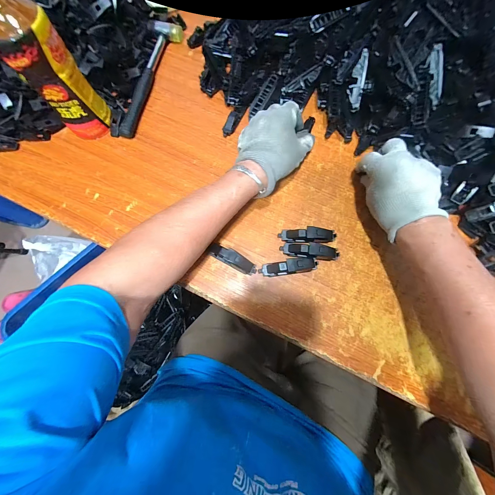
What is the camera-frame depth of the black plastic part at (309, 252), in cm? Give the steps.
Opposite edges: (280, 247), (339, 254)
Physical size parallel to the image plane: about 8.4 cm
Apparent size = sqrt((339 - 280)^2 + (254 - 247)^2) = 59 px
Focal length: about 230 px
Distance = focal length * physical size / apparent size = 230 * 8.4 / 59 = 32.7 cm
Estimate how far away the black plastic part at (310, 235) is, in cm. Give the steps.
Opposite edges: (277, 235), (336, 236)
Physical size parallel to the image plane: about 8.4 cm
Apparent size = sqrt((336 - 277)^2 + (236 - 235)^2) = 59 px
Distance = focal length * physical size / apparent size = 230 * 8.4 / 59 = 32.7 cm
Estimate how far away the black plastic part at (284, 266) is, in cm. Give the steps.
Opposite edges: (258, 271), (317, 263)
Physical size parallel to the image plane: about 8.3 cm
Apparent size = sqrt((317 - 258)^2 + (271 - 263)^2) = 60 px
Distance = focal length * physical size / apparent size = 230 * 8.3 / 60 = 31.8 cm
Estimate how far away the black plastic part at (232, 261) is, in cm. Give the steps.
Opposite edges: (209, 246), (256, 271)
Physical size parallel to the image plane: about 7.5 cm
Apparent size = sqrt((256 - 209)^2 + (271 - 246)^2) = 53 px
Distance = focal length * physical size / apparent size = 230 * 7.5 / 53 = 32.5 cm
